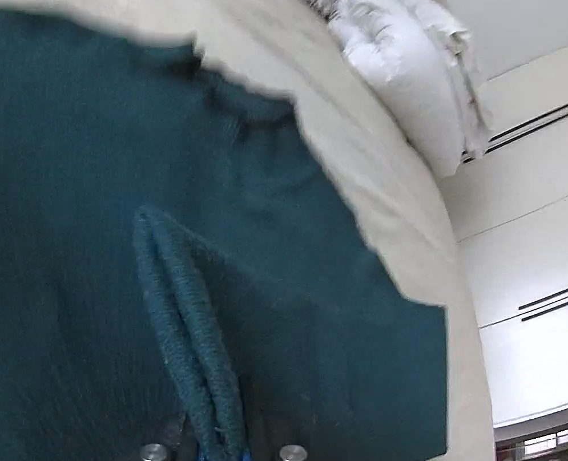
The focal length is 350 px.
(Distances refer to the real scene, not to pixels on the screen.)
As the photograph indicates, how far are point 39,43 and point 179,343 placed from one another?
136mm

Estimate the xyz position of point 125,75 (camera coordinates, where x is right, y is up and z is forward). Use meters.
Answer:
(-0.068, 0.075, 0.136)

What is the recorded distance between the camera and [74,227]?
0.096 m

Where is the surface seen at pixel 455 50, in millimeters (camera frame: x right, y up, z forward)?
(498, 522, 799)

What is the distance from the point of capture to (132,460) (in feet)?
0.190

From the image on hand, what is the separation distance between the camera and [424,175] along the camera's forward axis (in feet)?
3.053

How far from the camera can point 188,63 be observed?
0.173 metres

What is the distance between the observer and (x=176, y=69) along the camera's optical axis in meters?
0.166

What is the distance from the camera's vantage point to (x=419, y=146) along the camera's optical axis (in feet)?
3.367

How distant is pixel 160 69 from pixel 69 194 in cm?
9.3

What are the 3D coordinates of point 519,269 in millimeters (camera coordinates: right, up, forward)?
(1117, -117, 1352)

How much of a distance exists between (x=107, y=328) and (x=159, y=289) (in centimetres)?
2.1

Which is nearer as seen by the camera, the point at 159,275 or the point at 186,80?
the point at 159,275

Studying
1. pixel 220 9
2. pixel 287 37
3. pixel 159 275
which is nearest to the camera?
pixel 159 275

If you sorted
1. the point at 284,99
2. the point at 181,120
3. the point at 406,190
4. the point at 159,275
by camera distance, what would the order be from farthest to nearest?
the point at 406,190, the point at 284,99, the point at 181,120, the point at 159,275

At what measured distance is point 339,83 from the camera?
0.571m

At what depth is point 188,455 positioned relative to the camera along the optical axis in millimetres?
65

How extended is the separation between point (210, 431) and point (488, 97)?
3.856ft

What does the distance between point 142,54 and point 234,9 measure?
0.878ft

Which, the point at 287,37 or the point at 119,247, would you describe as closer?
the point at 119,247

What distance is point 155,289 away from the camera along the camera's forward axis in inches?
3.91

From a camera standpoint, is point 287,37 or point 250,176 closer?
point 250,176

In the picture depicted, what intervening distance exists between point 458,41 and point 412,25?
0.133 m
